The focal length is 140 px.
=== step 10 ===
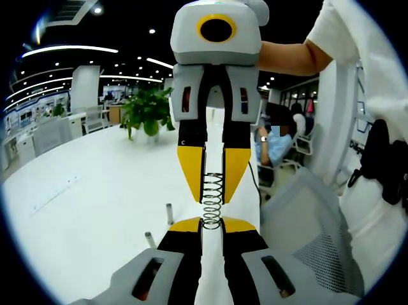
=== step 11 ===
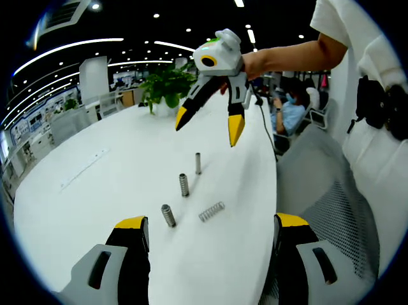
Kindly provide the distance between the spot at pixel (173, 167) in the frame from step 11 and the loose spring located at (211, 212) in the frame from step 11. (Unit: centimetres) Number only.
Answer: 17.4
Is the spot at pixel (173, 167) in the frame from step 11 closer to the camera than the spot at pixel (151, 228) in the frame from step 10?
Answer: no
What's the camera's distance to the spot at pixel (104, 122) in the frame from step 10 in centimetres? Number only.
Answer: 237.5
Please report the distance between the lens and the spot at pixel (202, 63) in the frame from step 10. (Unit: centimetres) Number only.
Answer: 10.9
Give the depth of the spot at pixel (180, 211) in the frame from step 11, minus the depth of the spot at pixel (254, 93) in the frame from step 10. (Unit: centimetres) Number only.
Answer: 13.8
